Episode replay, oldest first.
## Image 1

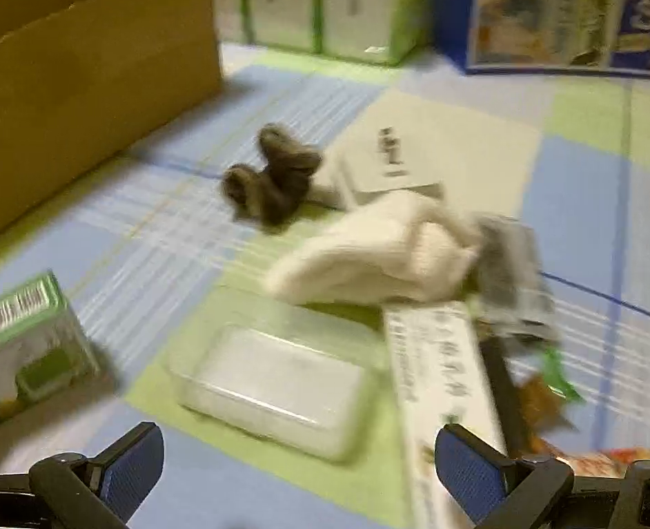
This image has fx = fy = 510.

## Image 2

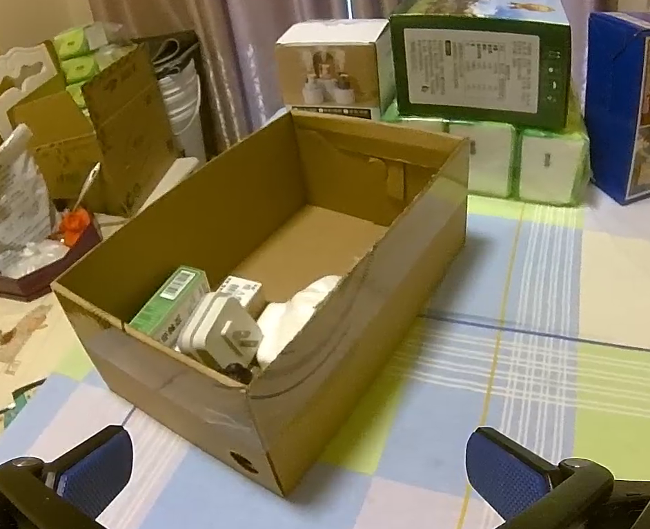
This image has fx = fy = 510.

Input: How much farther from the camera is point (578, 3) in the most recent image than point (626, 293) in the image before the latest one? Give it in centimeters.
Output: 98.4 centimeters
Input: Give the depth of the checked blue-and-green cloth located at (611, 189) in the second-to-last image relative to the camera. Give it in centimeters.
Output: 35.3 centimeters
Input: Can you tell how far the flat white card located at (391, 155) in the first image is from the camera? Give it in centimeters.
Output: 31.4 centimeters
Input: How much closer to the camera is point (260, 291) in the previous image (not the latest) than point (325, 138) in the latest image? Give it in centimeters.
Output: 27.8 centimeters
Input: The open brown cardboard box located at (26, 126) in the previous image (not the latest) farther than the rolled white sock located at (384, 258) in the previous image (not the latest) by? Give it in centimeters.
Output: 8.1 centimeters
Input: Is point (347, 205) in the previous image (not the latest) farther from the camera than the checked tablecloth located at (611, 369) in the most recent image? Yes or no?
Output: no
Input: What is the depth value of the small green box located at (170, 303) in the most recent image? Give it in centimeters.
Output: 44.2 centimeters
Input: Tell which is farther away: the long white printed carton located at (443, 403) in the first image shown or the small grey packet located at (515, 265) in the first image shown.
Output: the small grey packet
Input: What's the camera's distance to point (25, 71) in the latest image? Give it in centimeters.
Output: 132.5 centimeters
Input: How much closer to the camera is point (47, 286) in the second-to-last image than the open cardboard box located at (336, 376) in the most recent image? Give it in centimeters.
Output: 14.7 centimeters
